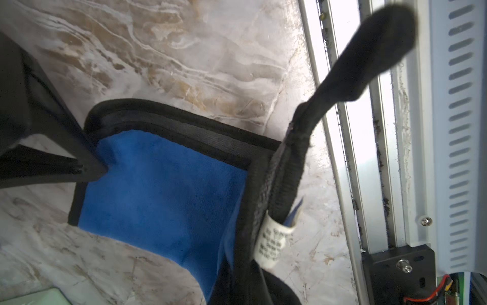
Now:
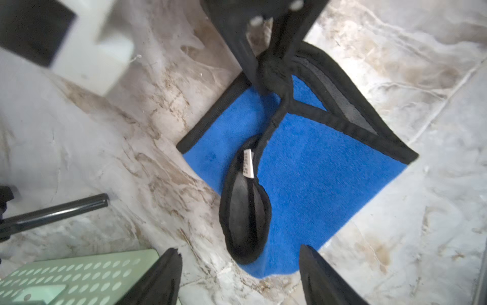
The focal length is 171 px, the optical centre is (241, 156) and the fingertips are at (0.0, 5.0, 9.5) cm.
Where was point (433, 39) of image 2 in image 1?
[233, 78]
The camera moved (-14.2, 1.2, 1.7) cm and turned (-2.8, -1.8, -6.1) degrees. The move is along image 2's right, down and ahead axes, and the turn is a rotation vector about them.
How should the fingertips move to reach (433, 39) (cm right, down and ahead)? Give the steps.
Same point in image 1: (233, 78)
Lens distortion: small
With the camera's turn undone = (233, 78) rotated by (2.8, 1.8, 6.1) degrees = (247, 68)
Parallax in x = 247 - 433 = -186 px
Pixels from centre = 247 - 241 = 6 px
Depth = (focal length × move right - pixels from centre × move ahead) / parallax = (171 × (-14.2) - 6 × 1.7) / (-186) = (-2428.2 - 10.2) / (-186) = -2438.4 / (-186) = 13.1 cm
Right of the camera ≈ 14.8 cm
Down from the camera ≈ -8.5 cm
Offset = (right, down, depth) - fingertips = (14.8, -8.5, 13.1) - (0.0, 5.0, 9.5) = (14.8, -13.5, 3.6) cm
If I closed now, would that point be between the fingertips? no
